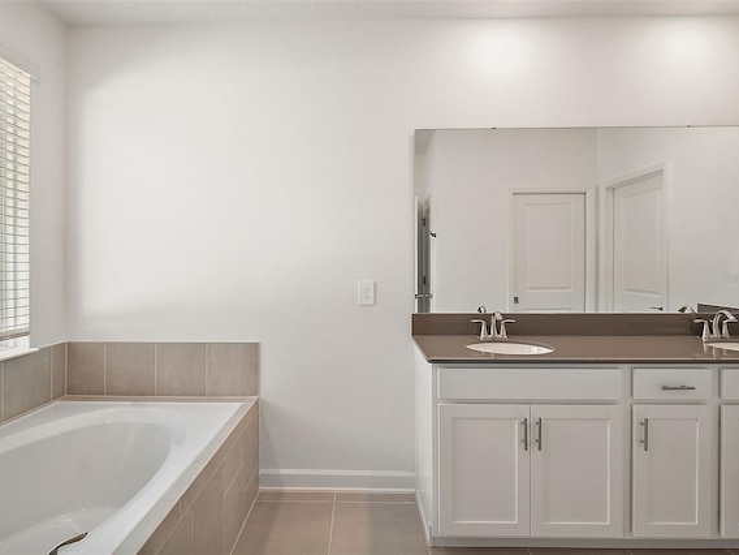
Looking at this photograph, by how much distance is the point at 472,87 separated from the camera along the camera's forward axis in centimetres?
235

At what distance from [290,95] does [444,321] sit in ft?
4.62

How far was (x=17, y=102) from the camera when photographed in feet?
6.66

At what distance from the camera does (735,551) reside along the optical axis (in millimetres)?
1896

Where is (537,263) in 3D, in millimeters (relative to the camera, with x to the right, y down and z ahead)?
(853, -69, 2341)

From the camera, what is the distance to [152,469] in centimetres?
189

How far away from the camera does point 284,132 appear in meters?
2.34

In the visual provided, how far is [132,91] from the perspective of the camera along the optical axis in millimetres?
2327

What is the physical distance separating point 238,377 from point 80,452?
0.75 meters

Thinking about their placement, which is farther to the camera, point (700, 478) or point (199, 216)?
point (199, 216)

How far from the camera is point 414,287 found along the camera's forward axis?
237 centimetres

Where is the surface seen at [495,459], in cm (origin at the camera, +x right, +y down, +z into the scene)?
(49, 72, 181)

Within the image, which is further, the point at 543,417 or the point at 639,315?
the point at 639,315

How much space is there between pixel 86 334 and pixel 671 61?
3.34 meters

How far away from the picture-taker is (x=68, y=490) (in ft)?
5.97

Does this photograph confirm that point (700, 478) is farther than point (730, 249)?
No

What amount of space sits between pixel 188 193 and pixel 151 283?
51cm

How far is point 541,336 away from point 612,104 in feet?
4.06

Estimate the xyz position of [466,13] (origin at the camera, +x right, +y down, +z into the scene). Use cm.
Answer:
(49, -133, 231)

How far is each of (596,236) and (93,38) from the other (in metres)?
2.79

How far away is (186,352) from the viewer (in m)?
2.34
